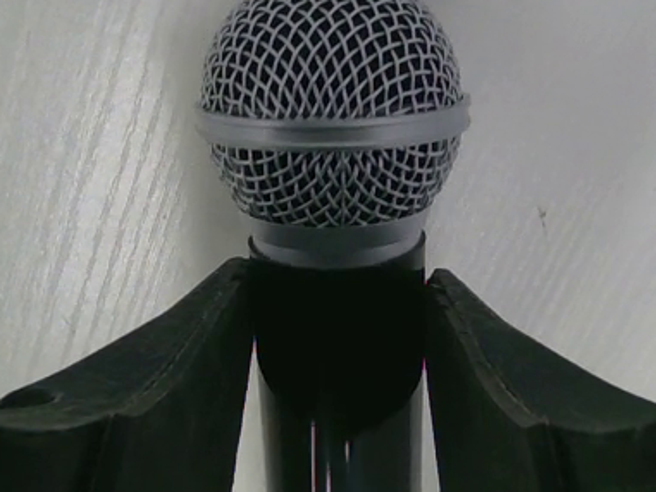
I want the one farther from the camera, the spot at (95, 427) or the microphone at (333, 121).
The microphone at (333, 121)
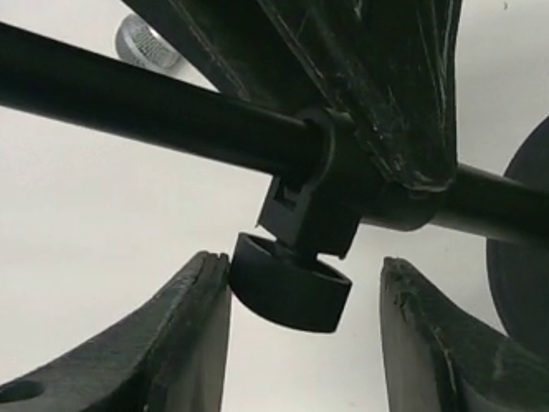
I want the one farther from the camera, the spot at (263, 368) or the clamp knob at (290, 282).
The spot at (263, 368)
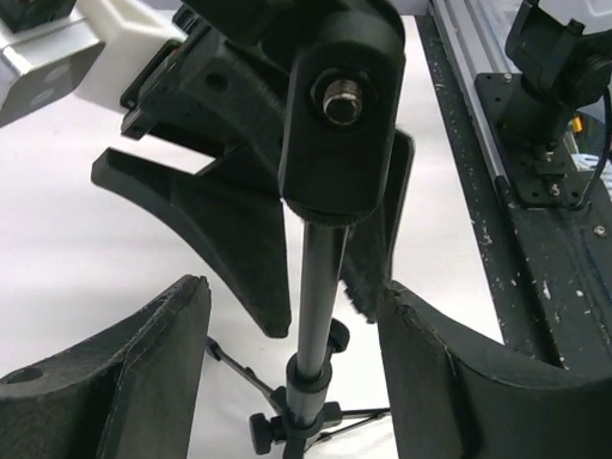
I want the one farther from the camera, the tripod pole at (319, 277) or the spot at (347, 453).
The spot at (347, 453)
